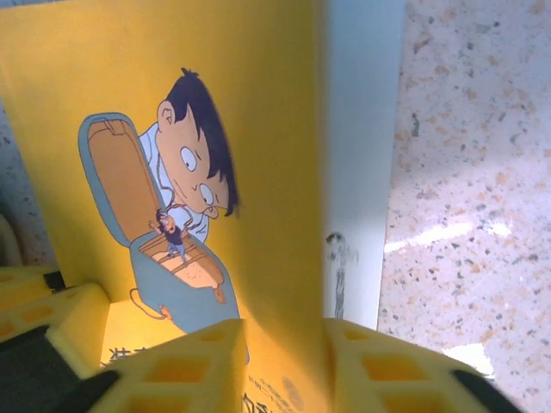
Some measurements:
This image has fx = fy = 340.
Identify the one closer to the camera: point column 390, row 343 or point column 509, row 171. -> point column 390, row 343
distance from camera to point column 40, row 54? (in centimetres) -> 10.9
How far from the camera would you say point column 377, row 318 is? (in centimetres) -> 14.4
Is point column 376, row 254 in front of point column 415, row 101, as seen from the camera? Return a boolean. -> False
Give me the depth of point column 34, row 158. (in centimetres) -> 12.8
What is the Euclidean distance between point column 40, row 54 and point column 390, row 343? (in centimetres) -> 13.5
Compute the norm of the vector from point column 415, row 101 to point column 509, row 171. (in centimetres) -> 4.0
